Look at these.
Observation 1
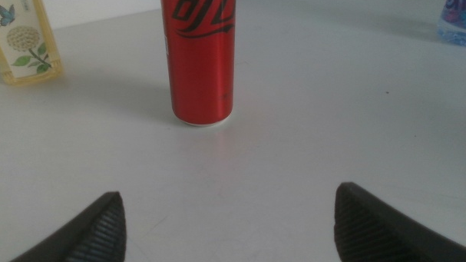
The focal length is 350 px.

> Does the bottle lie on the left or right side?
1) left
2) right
1) left
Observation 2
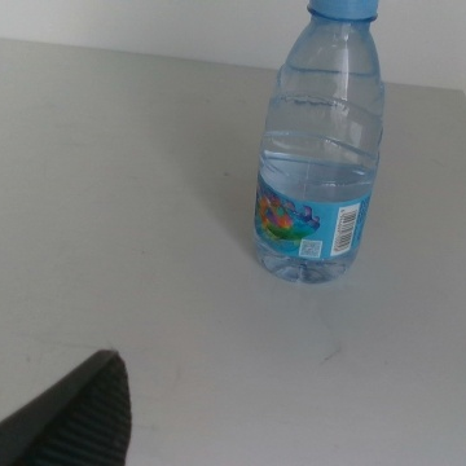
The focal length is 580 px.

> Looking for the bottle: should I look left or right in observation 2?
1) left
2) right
2) right
